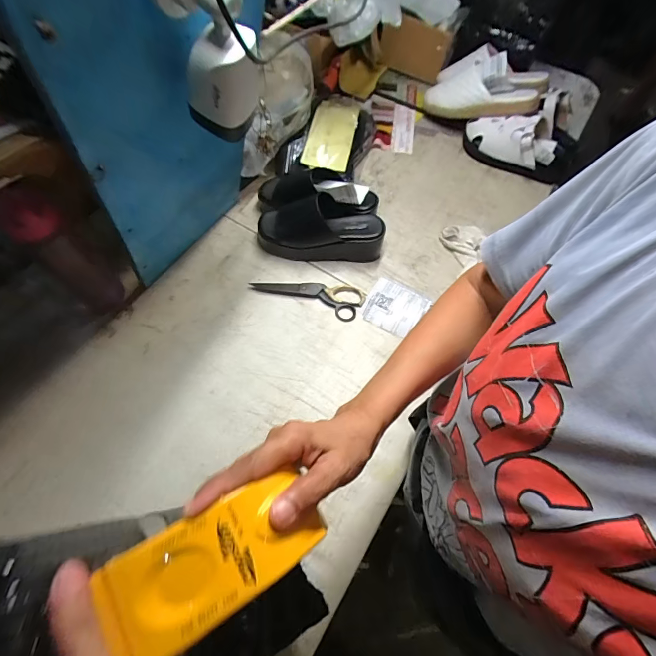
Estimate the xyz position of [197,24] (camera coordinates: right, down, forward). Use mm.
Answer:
(-108, -251, 302)

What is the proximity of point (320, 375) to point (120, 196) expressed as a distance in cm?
37.3

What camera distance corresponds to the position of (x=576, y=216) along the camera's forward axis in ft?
0.846

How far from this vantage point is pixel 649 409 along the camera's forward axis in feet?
0.546

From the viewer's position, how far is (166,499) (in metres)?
0.515

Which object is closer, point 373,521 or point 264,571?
point 264,571

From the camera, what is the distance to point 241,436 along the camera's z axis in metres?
0.565

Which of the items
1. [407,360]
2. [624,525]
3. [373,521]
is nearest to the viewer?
[624,525]

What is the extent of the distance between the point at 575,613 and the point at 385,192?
74.4 cm

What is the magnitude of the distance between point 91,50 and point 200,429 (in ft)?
1.545

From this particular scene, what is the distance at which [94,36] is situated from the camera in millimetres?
261

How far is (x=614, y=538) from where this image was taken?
0.171 m

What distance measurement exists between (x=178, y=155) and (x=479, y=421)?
0.450 metres

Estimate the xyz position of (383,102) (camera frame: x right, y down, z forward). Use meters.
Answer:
(0.139, -0.564, 0.916)

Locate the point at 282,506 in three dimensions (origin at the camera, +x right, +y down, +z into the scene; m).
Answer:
(-0.028, 0.110, 0.225)

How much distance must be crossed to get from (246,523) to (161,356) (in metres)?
0.460

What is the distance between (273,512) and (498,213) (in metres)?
0.757

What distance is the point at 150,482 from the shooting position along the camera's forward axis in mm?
528

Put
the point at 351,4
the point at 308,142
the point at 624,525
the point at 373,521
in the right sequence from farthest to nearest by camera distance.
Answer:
the point at 308,142
the point at 351,4
the point at 373,521
the point at 624,525

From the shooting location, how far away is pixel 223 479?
22.7cm

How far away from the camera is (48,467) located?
1.756 ft

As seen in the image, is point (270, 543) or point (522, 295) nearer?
point (270, 543)

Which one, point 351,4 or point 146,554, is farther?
point 351,4
